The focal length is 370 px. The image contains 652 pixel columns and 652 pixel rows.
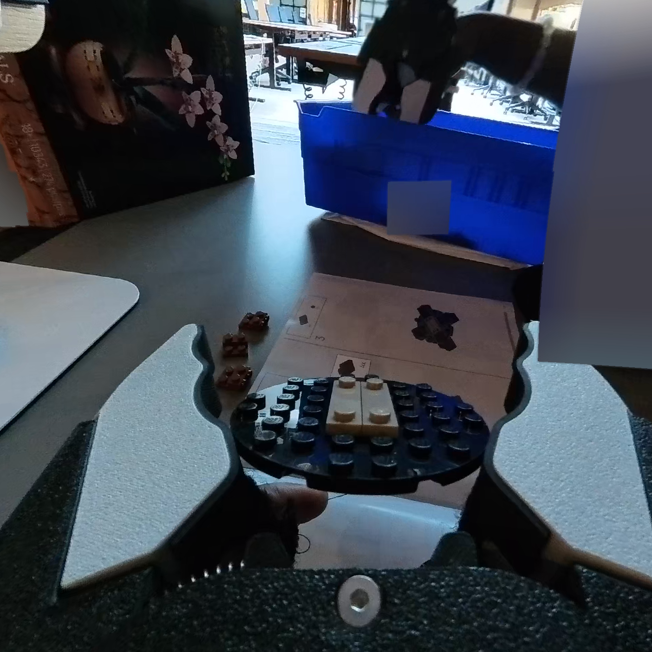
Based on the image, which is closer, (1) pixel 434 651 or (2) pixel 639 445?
(1) pixel 434 651

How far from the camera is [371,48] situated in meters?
0.39

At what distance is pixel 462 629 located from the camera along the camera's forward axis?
0.143ft

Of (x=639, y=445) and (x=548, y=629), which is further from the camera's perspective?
(x=639, y=445)

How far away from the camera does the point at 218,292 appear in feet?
1.02

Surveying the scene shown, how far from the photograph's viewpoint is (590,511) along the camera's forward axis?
2.29 inches

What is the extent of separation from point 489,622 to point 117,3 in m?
0.49

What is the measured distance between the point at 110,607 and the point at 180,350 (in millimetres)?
66

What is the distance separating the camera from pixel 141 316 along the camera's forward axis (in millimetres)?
282

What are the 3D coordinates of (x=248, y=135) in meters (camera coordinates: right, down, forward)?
(-0.098, -0.248, 0.516)

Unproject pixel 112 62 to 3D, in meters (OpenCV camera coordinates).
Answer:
(-0.191, -0.237, 0.371)

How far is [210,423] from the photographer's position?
0.08 m

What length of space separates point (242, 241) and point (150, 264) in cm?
8.8

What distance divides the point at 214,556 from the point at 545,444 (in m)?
0.07

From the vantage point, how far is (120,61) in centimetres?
37.5

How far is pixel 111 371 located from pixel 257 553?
0.697ft

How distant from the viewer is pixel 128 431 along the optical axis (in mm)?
84

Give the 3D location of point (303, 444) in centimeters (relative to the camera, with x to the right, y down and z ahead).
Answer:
(-0.5, 3.1, 9.7)

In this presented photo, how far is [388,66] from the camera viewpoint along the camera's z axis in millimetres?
385

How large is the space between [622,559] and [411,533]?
0.12 m
